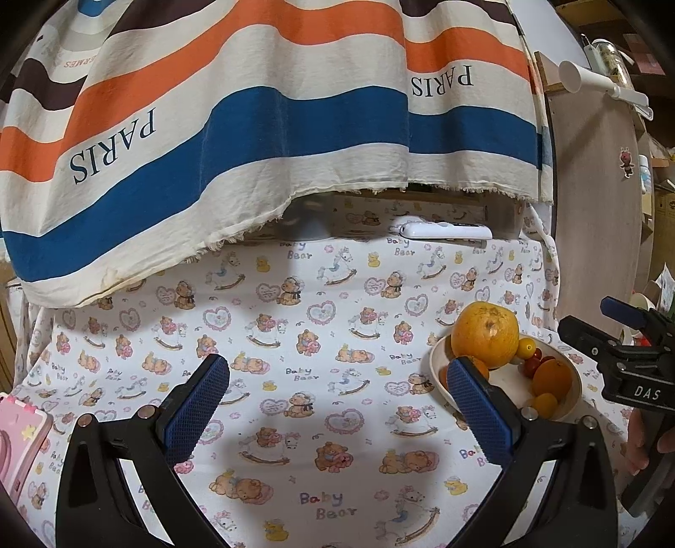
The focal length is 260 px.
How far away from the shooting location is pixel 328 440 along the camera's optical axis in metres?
0.194

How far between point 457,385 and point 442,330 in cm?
29.7

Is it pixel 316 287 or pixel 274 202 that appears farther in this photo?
pixel 316 287

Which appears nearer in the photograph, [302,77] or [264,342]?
[302,77]

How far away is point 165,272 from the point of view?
0.264 m

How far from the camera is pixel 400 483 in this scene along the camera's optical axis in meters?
0.146

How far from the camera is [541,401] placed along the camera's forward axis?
170 millimetres

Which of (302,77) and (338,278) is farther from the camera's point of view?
(338,278)

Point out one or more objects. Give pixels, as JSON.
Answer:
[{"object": "bowl", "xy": [570, 405]}]

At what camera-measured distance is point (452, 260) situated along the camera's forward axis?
343 millimetres

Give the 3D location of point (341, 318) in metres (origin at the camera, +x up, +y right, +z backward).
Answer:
(-0.049, 0.008, -0.336)

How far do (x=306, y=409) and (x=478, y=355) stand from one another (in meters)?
0.189

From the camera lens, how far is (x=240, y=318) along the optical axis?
30.6cm

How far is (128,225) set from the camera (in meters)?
0.193

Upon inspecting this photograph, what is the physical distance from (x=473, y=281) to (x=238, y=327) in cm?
34.8

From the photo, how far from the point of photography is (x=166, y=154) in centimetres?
18.8

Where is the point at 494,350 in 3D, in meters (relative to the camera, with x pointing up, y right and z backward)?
(-0.075, 0.170, -0.234)

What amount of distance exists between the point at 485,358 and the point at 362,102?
0.978 feet
